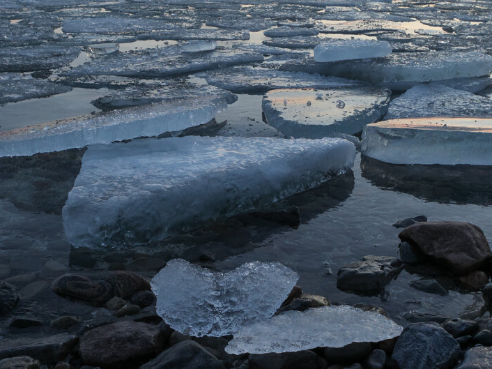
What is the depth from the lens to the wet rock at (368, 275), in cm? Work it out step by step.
Opposite edges: (337, 271), (400, 271)
Real size across the view ≈ 14.9 cm
Apparent size = 400 − 337 = 63 px
Focal length ≈ 550 px
Depth = focal length × real size / apparent size = 550 × 14.9 / 63 = 130.1 cm
